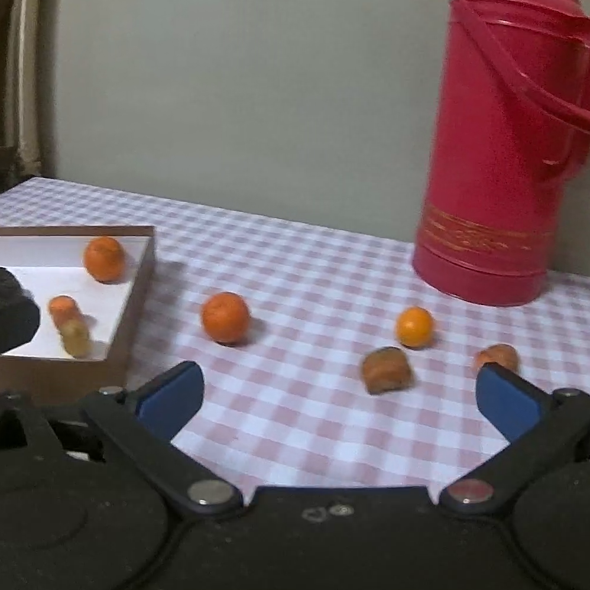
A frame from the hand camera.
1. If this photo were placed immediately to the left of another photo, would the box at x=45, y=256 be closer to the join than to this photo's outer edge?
no
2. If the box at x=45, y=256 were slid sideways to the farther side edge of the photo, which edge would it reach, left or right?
right
